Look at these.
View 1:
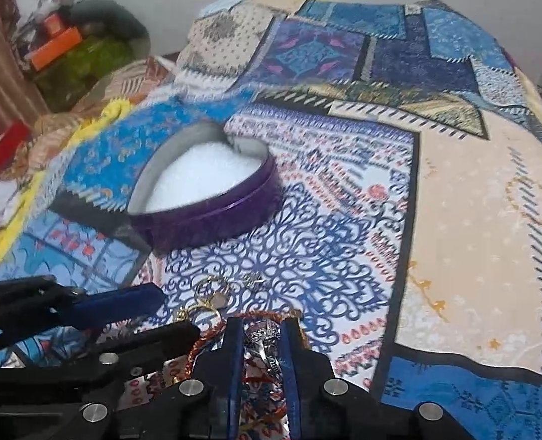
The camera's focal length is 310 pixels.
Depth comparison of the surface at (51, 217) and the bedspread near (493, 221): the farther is the surface at (51, 217).
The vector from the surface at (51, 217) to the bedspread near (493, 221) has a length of 35.1 cm.
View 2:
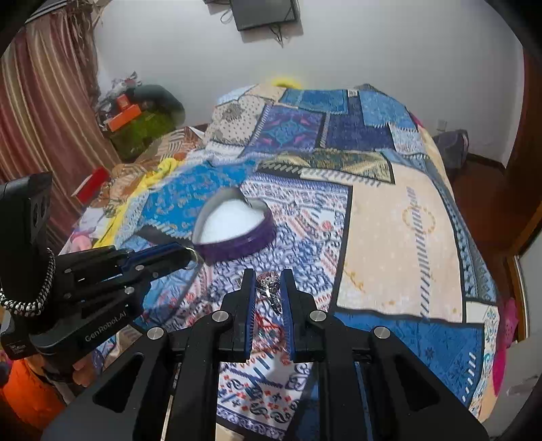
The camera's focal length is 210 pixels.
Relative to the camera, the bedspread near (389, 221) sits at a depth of 24.3 cm.
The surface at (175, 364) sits 6.0 cm from the camera.
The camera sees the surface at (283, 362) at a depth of 14.4 cm.
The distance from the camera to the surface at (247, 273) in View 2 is 11.3 cm.
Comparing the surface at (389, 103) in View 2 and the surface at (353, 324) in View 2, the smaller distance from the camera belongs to the surface at (353, 324) in View 2.
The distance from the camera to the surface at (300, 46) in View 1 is 51.8 cm.
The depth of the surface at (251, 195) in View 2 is 31.3 cm.
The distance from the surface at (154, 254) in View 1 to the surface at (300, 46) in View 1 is 48.9 cm.
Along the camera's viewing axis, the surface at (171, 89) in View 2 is 139.8 cm out.
